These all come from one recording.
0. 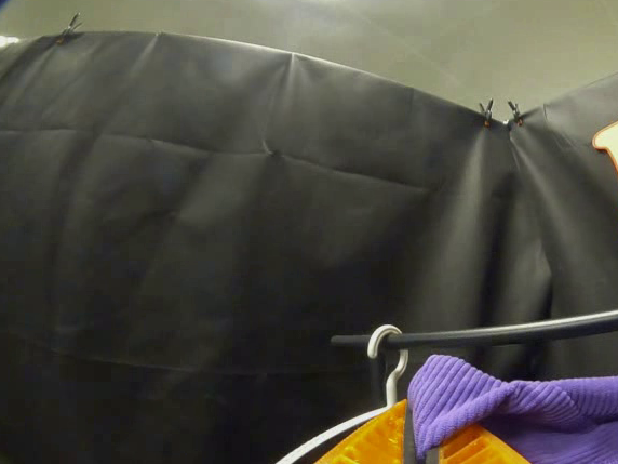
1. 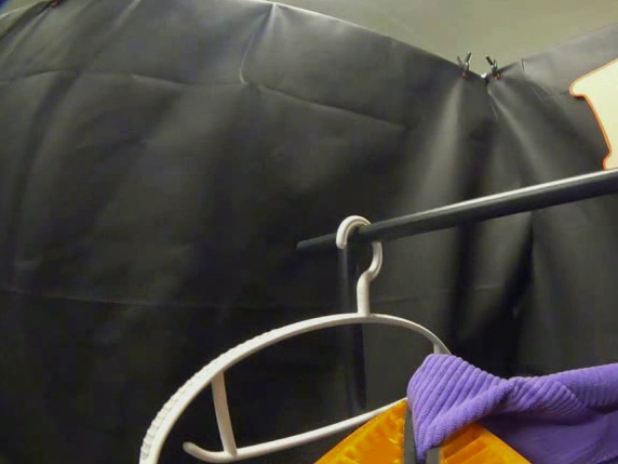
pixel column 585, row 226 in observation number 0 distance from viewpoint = 0.59 m.
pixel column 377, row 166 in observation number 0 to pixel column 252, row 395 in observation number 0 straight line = 0.52 m.
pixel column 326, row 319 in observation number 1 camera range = 0.23 m.
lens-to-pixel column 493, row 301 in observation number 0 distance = 0.62 m.
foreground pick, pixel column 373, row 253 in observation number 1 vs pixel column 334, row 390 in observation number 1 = Pixel column 373, row 253 in observation number 1.
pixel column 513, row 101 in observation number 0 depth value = 0.94 m.
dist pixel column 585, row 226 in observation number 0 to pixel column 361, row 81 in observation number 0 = 0.65 m.
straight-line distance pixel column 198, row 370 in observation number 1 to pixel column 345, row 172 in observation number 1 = 0.42 m.
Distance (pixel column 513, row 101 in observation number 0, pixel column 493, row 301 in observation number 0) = 0.81 m.
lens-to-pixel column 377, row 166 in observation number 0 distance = 0.66 m.
